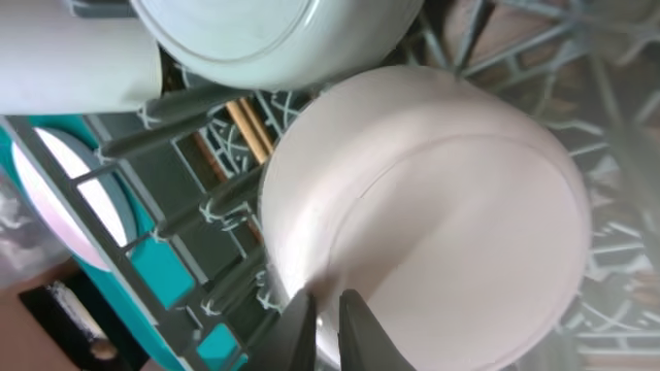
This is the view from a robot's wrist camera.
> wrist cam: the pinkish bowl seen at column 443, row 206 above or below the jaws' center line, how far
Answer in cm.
up: 2.9
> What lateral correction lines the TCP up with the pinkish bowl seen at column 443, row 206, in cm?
right: 3.1
